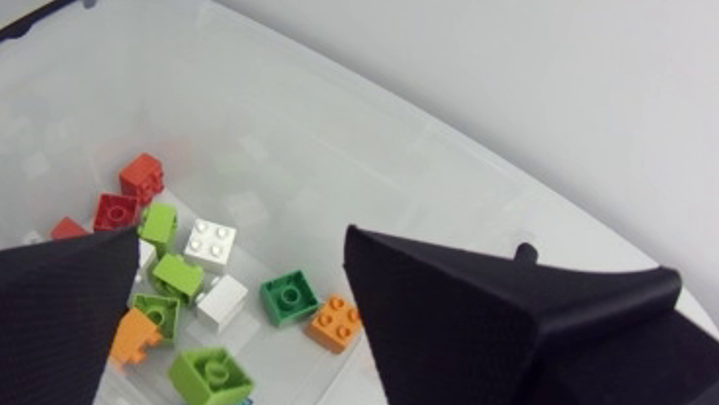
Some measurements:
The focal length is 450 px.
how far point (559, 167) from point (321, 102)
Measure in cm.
36.5 cm
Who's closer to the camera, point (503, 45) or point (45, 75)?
point (45, 75)
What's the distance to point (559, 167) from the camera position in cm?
48.6 cm
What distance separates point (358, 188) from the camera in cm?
25.2 cm
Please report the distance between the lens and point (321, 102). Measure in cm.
22.7 cm
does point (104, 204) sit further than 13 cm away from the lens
yes
